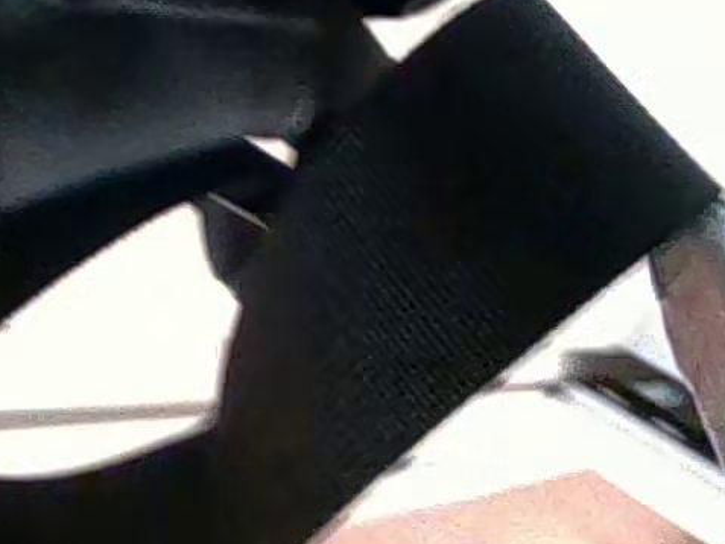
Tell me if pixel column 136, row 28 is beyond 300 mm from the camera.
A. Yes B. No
B.
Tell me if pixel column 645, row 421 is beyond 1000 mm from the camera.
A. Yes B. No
B.
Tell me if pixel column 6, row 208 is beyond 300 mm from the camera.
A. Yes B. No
B.
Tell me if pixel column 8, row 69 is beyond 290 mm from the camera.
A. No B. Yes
A.
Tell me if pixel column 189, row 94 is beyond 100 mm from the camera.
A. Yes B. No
A.
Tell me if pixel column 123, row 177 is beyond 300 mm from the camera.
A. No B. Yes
A.
